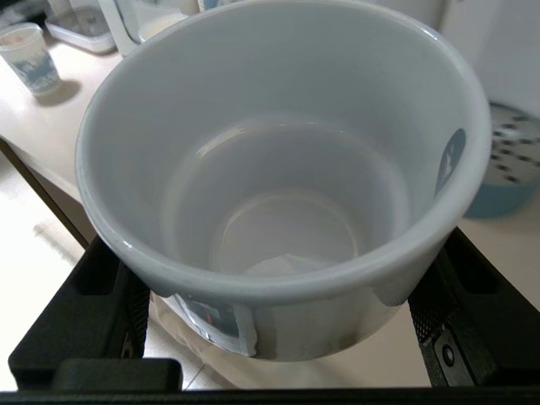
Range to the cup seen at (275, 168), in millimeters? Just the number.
129
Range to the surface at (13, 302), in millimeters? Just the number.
1287
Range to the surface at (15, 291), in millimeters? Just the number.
1316
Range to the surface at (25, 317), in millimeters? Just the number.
1248
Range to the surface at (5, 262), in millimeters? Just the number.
1393
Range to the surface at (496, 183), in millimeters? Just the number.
327
